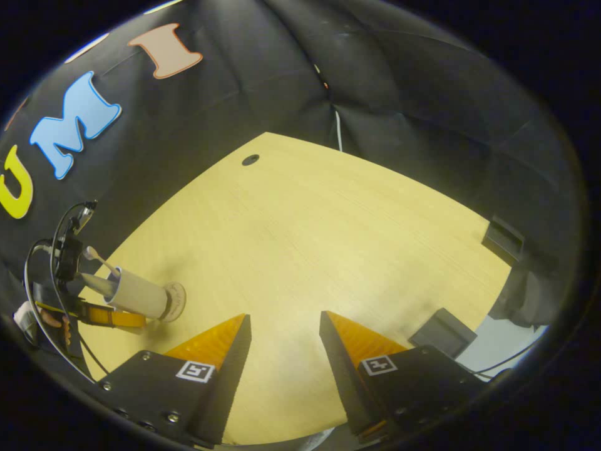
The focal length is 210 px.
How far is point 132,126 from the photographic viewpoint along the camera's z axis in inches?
13.28

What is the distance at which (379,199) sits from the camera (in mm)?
335

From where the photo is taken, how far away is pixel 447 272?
0.728ft

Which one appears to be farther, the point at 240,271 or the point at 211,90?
the point at 211,90

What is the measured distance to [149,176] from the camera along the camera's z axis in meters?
0.47

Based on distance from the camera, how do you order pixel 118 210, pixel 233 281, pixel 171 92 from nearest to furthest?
pixel 233 281 → pixel 171 92 → pixel 118 210

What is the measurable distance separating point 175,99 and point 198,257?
49.5 cm

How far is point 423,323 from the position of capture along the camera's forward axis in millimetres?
192

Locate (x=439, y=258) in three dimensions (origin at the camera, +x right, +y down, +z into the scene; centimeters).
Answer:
(20.5, 5.1, 23.8)

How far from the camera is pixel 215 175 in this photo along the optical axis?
21.89 inches

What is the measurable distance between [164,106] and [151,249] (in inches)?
18.16

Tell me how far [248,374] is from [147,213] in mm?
631

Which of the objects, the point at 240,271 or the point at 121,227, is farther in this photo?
the point at 121,227

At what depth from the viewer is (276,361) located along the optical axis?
20.9cm

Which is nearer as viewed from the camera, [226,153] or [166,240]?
[166,240]

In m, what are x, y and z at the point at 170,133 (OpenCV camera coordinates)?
(-0.366, -0.311, 0.435)

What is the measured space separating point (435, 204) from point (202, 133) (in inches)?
24.90

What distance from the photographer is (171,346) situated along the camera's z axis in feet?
0.79

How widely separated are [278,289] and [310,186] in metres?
0.23

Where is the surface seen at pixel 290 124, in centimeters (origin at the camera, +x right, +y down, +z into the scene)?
(-2.8, -41.7, 65.1)

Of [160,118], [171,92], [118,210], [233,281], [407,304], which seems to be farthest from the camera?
[118,210]

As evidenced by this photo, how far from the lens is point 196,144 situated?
0.51m

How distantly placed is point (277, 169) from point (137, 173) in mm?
431
